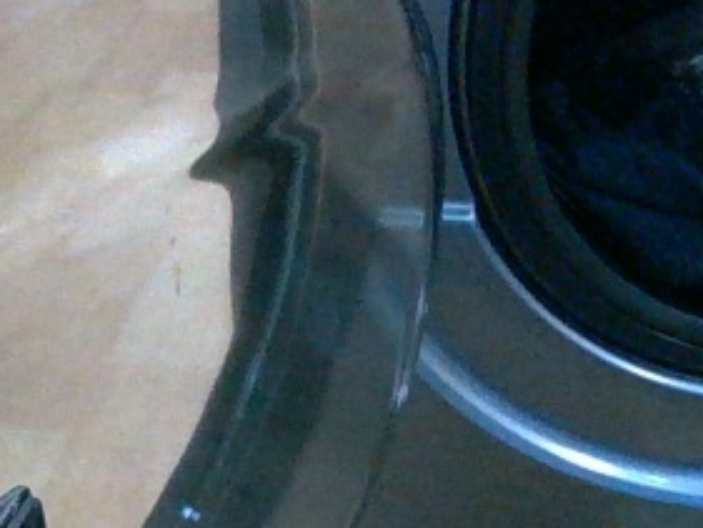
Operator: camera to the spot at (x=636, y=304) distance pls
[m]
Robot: 0.549 m
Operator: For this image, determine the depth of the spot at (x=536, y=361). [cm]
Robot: 55.1 cm
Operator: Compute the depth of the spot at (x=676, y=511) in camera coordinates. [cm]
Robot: 61.2 cm
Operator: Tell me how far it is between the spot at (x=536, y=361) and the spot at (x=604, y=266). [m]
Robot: 0.064 m
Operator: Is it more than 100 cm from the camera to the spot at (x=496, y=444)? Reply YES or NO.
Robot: NO
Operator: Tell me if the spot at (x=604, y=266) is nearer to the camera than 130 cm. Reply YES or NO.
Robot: YES
